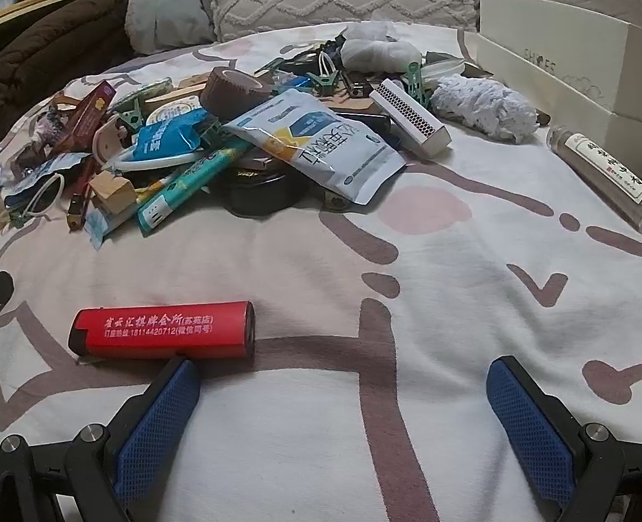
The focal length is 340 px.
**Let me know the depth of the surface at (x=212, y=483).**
The camera is 7.1 centimetres from the surface at (x=212, y=483).

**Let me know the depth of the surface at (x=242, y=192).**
The camera is 16.9 centimetres from the surface at (x=242, y=192).

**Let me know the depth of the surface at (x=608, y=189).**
The camera is 14.7 centimetres from the surface at (x=608, y=189).

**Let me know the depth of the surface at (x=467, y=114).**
The camera is 20.7 centimetres from the surface at (x=467, y=114).

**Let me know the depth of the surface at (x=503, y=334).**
The camera is 9.6 centimetres from the surface at (x=503, y=334).

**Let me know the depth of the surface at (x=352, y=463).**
The camera is 7.2 centimetres from the surface at (x=352, y=463).

